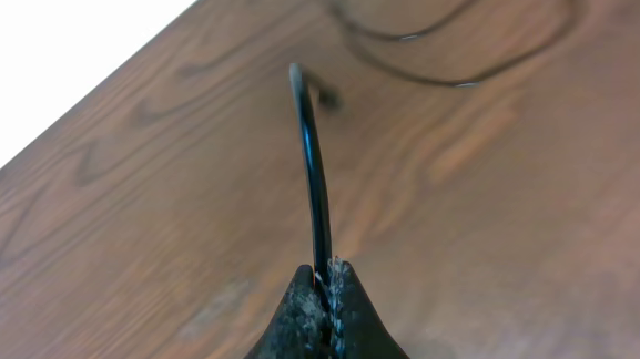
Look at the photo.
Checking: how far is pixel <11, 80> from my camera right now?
approx. 37 centimeters
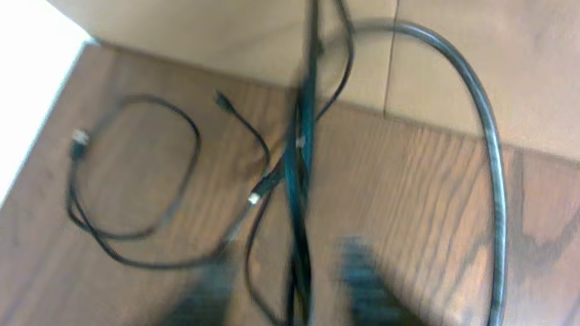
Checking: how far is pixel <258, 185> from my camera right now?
approx. 35 centimeters
